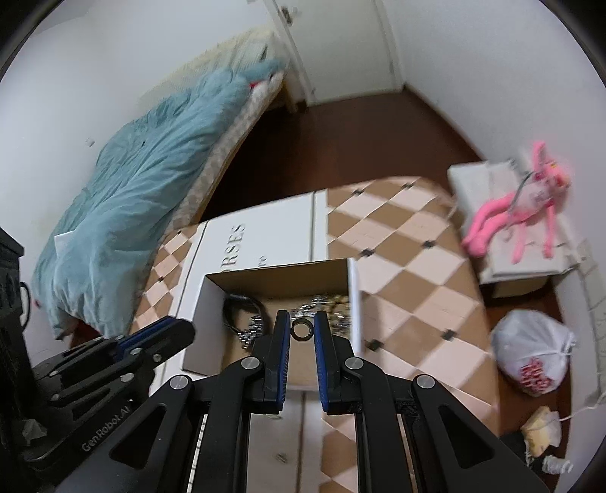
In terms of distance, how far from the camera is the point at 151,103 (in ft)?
5.329

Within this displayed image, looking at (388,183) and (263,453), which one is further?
(388,183)

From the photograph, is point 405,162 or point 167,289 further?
point 405,162

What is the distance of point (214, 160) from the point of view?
0.688m

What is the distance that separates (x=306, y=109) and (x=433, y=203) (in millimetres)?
1984

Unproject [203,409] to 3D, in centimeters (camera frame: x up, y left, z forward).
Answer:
(-4.9, 3.2, 6.0)

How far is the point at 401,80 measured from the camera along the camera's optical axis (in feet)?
4.954

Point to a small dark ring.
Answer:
(302, 322)

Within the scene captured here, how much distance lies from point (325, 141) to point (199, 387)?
1513 millimetres

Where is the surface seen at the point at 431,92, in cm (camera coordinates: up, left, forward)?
(110.9, -87.6, 108.7)

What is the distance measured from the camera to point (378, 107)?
1469 mm

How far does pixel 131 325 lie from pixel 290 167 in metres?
1.160

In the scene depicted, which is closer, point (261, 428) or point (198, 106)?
point (261, 428)

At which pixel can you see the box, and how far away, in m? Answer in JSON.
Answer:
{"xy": [354, 296], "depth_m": 0.189}

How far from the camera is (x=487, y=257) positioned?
446 mm

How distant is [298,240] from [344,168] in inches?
36.31

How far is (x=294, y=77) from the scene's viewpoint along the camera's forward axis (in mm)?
1616

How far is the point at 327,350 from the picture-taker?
0.082 m

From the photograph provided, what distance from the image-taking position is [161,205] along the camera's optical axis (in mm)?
473

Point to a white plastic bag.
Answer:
[532, 357]
